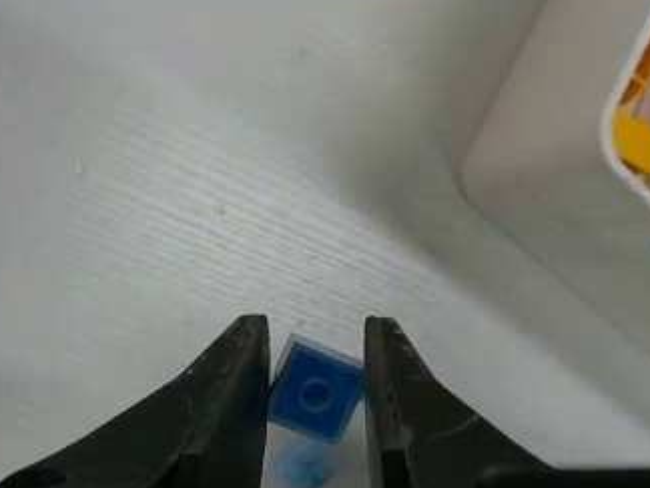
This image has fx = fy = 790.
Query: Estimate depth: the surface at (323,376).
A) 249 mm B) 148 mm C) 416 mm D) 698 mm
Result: B) 148 mm
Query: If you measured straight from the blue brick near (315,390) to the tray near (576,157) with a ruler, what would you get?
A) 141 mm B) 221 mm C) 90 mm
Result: A) 141 mm
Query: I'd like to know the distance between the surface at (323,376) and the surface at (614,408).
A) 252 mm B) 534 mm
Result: A) 252 mm
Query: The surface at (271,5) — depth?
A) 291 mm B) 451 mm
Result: A) 291 mm
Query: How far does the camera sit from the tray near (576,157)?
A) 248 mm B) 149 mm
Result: A) 248 mm
